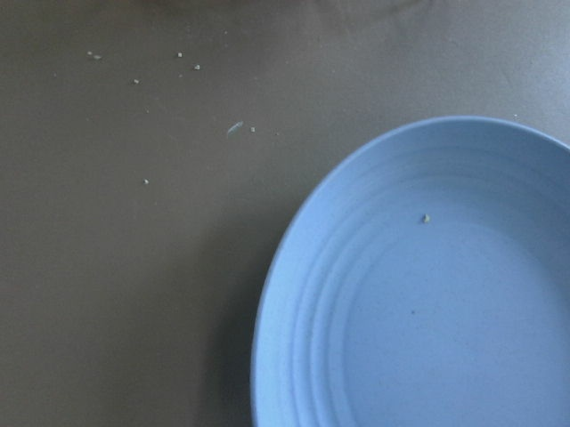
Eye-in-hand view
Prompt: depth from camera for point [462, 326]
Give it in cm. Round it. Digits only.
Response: 20

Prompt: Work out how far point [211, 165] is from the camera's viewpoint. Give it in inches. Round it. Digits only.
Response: 8

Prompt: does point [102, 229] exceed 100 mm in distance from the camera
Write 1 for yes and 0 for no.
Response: 1

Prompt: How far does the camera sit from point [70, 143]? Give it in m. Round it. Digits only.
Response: 0.18

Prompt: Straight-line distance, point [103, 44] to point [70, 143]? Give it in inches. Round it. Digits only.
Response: 2

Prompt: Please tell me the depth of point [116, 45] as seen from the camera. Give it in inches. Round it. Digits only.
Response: 8

